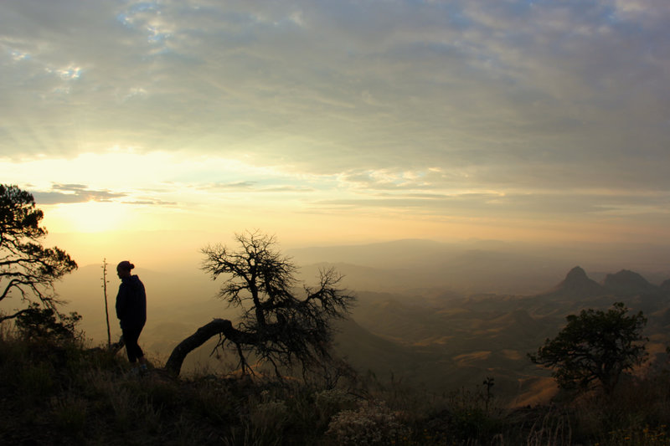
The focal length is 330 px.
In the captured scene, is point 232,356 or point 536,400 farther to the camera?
point 232,356

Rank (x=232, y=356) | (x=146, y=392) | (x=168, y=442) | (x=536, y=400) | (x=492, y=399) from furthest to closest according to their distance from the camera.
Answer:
(x=232, y=356) → (x=536, y=400) → (x=492, y=399) → (x=146, y=392) → (x=168, y=442)

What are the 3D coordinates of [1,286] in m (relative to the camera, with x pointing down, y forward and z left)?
(3.41, 17.56, 17.87)

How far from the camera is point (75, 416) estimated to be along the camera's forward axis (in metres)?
4.61

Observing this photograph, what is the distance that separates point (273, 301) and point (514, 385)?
291 ft

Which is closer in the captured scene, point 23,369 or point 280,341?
point 23,369

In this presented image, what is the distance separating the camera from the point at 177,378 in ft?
25.4

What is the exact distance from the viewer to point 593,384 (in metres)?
19.5

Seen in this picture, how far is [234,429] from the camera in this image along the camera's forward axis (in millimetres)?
4996

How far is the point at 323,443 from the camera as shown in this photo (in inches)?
193

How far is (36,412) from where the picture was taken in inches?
195

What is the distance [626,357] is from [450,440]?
688 inches

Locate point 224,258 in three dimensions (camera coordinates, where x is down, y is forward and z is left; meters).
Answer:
(1.40, 13.09, 4.39)

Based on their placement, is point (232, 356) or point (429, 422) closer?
point (429, 422)

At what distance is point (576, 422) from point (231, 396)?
6.66 m

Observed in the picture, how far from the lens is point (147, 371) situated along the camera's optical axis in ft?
24.0

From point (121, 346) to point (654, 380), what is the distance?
1457cm

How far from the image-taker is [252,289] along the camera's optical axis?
506 inches

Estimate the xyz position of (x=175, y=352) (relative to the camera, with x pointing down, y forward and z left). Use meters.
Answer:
(4.10, 10.37, 5.04)

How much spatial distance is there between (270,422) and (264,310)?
8.23m

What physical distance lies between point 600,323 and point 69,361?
23.0 m

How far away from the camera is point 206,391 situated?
6273 mm

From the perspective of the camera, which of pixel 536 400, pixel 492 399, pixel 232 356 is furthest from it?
pixel 232 356
